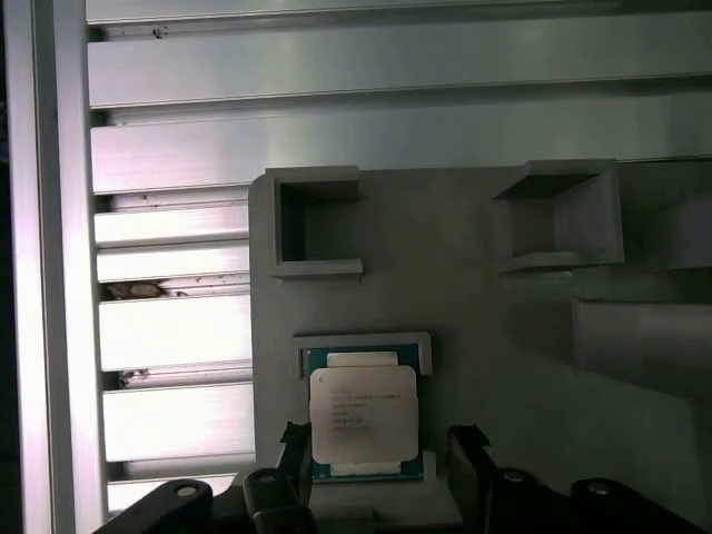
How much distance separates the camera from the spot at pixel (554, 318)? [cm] 19.3 cm
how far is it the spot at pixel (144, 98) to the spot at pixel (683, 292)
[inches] 10.3 in
